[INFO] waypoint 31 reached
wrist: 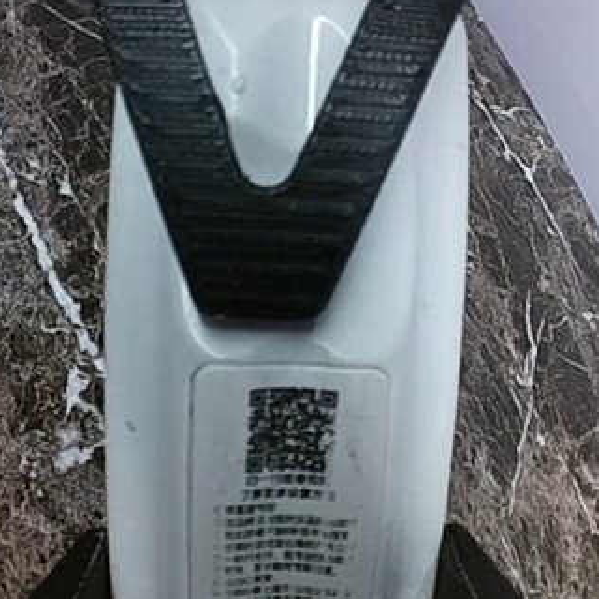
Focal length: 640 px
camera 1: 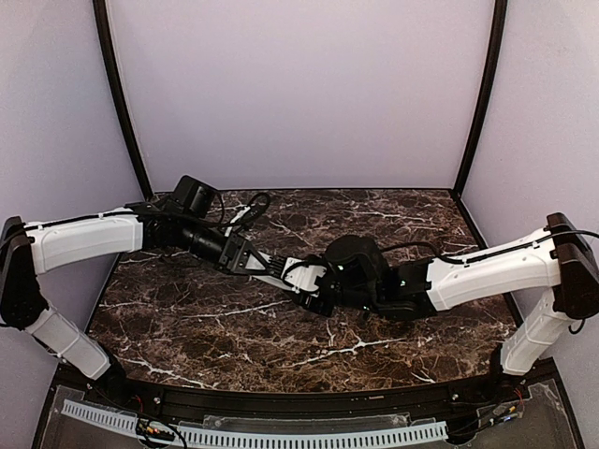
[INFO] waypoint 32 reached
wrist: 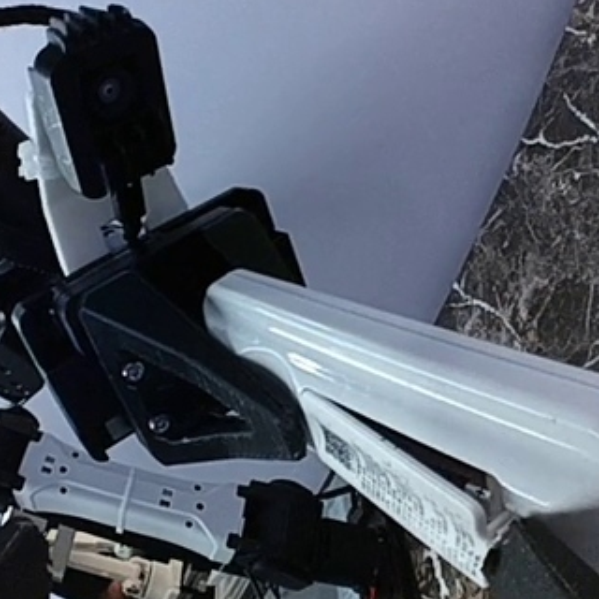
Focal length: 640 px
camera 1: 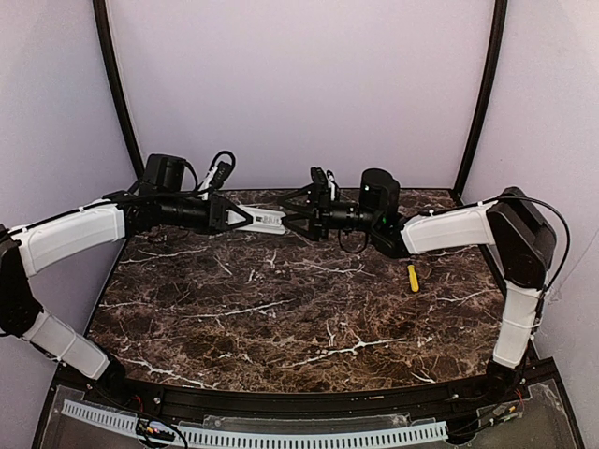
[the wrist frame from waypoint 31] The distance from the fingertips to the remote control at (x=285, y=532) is 0.9 in.
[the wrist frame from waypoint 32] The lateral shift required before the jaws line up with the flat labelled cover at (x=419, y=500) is 1.1 in to the right.
